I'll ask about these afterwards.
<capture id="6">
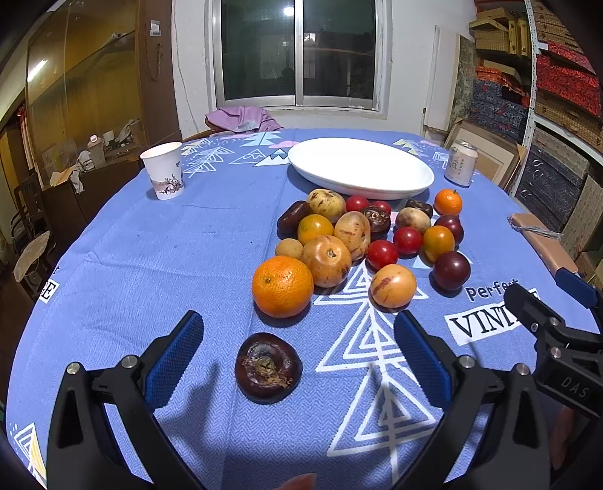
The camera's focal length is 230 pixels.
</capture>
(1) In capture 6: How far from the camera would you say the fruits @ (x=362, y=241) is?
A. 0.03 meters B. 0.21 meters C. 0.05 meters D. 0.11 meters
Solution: B.
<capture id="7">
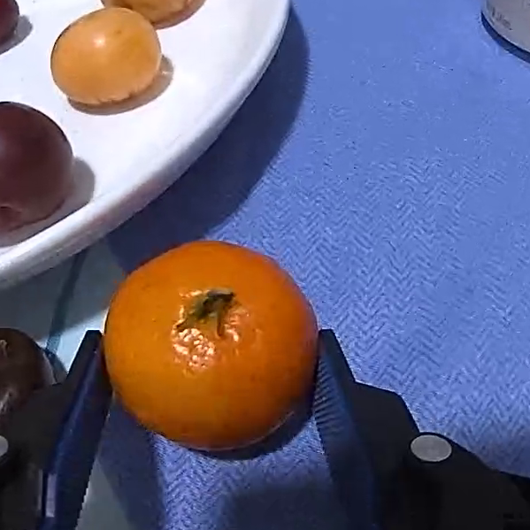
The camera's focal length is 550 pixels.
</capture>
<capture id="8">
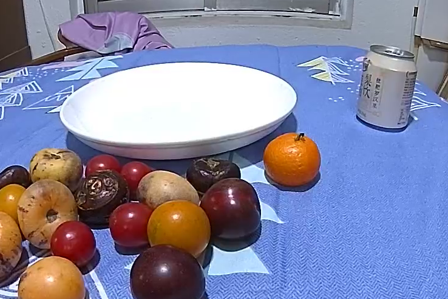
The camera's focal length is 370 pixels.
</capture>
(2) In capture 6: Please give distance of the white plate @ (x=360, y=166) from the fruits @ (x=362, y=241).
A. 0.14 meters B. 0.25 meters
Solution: B.
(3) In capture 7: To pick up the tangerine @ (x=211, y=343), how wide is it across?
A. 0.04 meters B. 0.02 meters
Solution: A.
